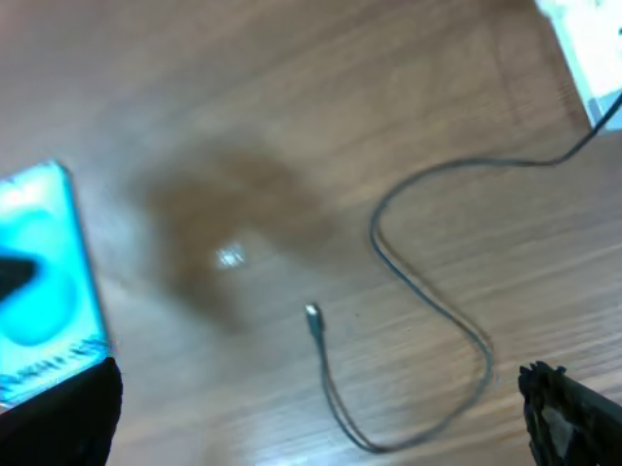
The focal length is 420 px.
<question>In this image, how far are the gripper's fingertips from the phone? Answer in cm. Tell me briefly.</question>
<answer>About 21.9 centimeters straight-line.</answer>
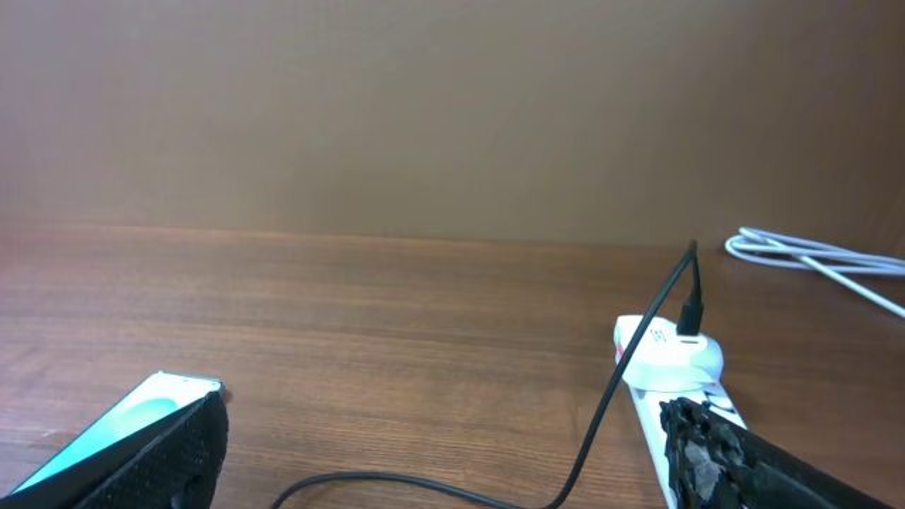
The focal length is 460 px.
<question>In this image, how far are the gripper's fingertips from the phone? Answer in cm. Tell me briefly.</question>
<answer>About 35.0 centimeters straight-line.</answer>
